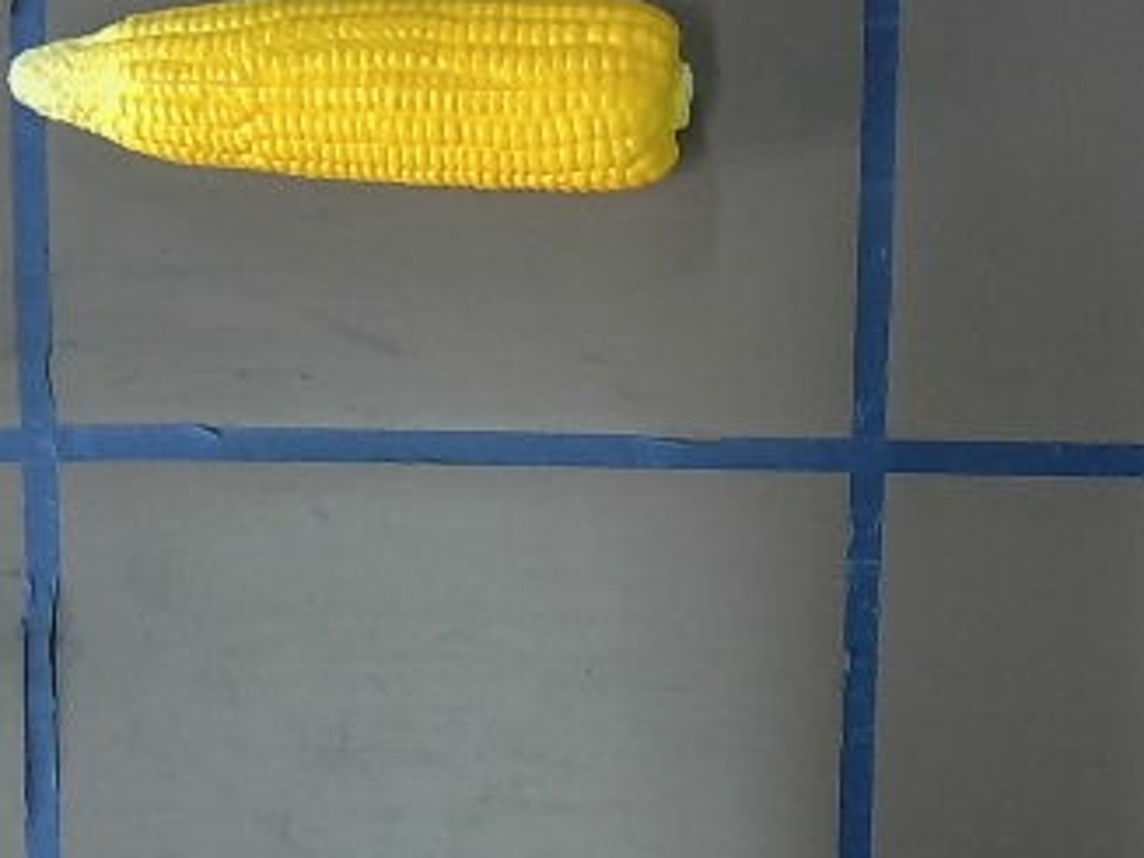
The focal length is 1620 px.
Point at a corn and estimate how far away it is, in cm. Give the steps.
Pixel: (390, 89)
Edge pixels: (11, 79), (690, 95)
Size in pixels = √((690 - 11)² + (95 - 79)²) = 679 px
True size ≈ 18.3 cm
Depth = focal length · true size / size in pixels = 1620 · 18.3 / 679 = 43.7 cm
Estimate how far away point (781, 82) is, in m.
0.46
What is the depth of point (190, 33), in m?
0.42
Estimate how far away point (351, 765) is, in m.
0.48
